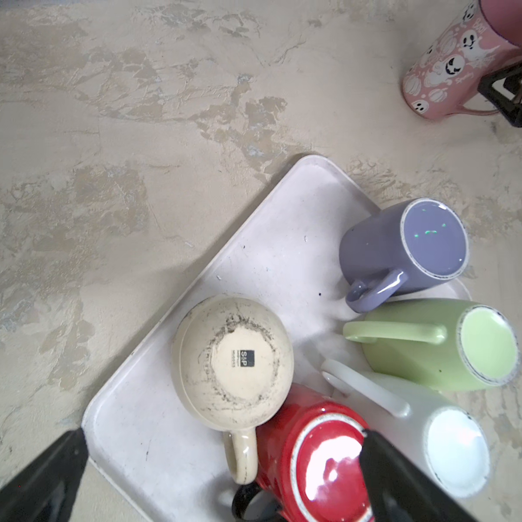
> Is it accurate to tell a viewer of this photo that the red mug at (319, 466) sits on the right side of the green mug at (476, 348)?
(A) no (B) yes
A
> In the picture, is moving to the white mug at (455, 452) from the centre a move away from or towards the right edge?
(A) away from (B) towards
B
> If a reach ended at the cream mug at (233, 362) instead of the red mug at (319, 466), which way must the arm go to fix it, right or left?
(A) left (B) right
B
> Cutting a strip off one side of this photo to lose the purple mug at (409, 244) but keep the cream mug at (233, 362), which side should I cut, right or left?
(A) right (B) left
A
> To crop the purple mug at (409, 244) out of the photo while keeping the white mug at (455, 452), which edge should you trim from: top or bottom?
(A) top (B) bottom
A
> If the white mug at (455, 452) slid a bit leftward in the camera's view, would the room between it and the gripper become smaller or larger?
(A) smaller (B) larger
A
